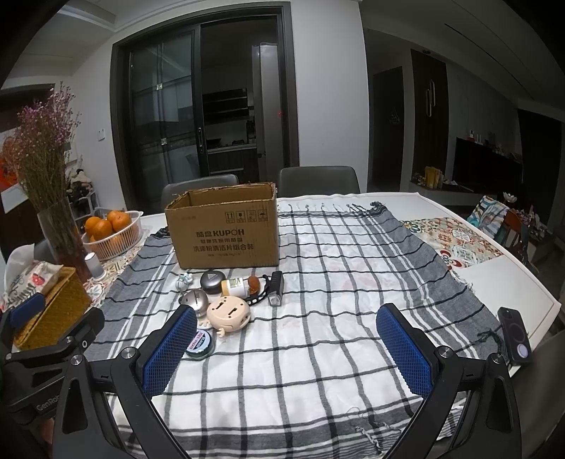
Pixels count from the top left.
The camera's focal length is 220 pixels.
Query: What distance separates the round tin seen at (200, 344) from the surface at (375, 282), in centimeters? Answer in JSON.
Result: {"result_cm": 33.4}
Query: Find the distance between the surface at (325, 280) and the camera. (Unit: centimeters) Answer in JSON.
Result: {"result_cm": 42.0}
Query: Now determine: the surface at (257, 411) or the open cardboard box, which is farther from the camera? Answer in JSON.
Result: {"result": "open cardboard box"}
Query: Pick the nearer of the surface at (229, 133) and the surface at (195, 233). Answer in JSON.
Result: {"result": "surface at (195, 233)"}
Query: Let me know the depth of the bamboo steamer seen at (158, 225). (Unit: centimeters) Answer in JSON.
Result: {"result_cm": null}
